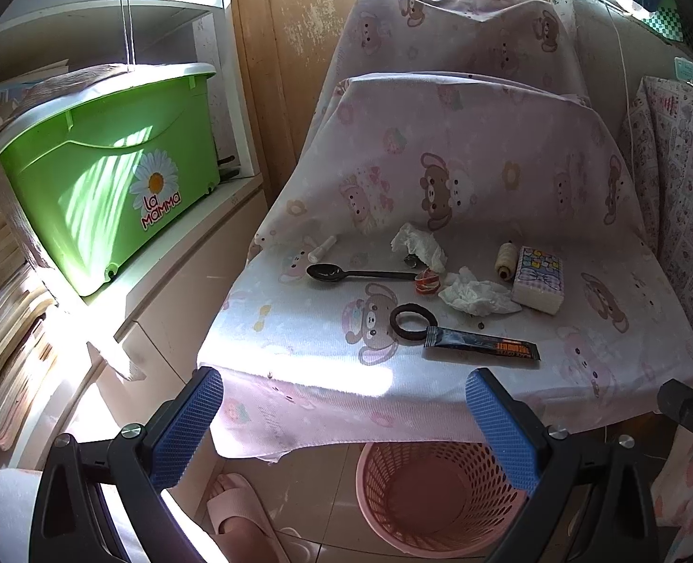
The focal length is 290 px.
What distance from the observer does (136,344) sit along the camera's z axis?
31.1 centimetres

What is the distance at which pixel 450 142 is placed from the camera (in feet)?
0.923

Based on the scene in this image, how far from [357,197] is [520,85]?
28.4 centimetres

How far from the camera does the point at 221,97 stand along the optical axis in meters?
0.503

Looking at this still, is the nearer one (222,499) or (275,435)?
(275,435)

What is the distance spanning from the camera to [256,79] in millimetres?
599

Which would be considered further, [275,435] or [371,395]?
[275,435]

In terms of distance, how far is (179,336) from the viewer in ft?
1.306

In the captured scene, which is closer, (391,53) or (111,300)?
(111,300)

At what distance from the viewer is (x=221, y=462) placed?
0.496 meters

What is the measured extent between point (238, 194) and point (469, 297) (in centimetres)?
47.9

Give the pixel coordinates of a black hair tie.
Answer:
(411, 322)

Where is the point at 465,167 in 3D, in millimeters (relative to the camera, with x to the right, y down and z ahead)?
(136, -130, 295)

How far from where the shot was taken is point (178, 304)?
0.399m

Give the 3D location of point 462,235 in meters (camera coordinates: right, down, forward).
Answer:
(0.145, -0.058, 0.339)

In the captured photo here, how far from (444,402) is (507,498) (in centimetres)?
30.0

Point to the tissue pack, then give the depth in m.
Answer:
(537, 284), 0.226 m

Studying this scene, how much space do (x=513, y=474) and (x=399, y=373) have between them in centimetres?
14.8

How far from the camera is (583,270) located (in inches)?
10.82
